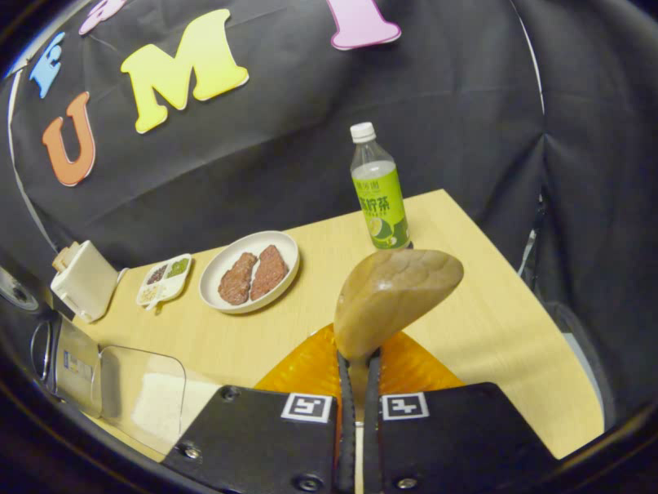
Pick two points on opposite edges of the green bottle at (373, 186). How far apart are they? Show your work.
True span ~ 5.6 cm
Edges: (356, 190), (398, 181)
Apparent span = sqrt((398 - 356)**2 + (190 - 181)**2) = 43 px
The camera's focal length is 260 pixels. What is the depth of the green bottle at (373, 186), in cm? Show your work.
Depth = focal length * true span / apparent span = 260 * 5.6 / 43 = 33.9 cm
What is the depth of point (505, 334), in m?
0.22
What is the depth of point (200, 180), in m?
0.60
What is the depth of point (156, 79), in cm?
44.7
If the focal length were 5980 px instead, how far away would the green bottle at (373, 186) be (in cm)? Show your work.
Depth = focal length * true span / apparent span = 5980 * 5.6 / 43 = 778.8 cm
